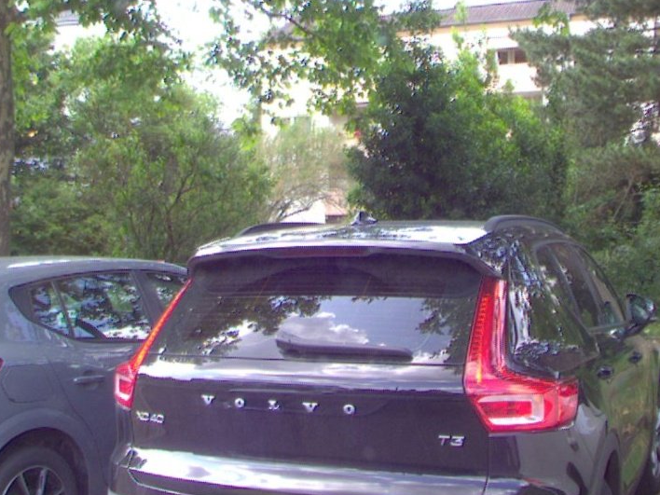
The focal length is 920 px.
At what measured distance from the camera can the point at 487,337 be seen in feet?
9.57

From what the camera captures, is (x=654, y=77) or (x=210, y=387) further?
(x=654, y=77)

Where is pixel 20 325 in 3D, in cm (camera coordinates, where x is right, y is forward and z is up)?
(-155, 449, -37)

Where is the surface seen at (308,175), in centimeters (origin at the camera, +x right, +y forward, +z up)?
(-73, 3015, 226)

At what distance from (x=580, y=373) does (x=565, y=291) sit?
683mm

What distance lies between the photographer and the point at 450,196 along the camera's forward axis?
15.4 m

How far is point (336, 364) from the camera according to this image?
9.44 ft

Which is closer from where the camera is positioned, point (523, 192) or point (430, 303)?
point (430, 303)

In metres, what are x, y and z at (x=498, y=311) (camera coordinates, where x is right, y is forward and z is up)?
(0.56, 3.04, -0.20)

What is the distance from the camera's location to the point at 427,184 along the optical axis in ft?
50.0

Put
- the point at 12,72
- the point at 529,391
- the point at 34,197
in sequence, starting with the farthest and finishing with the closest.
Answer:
1. the point at 34,197
2. the point at 12,72
3. the point at 529,391

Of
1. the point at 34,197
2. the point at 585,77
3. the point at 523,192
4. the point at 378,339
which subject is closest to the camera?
the point at 378,339

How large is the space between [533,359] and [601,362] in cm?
74

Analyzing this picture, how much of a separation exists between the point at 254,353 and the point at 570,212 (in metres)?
13.0

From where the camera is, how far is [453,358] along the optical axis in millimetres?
2836

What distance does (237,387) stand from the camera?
3.07 metres

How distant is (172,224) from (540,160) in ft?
28.6

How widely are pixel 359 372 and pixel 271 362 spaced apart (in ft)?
0.98

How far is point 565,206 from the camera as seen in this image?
15536 millimetres

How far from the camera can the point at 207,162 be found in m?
20.0

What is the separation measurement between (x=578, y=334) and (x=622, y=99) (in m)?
22.2

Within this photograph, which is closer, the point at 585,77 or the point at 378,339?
the point at 378,339

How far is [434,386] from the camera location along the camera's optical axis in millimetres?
2808
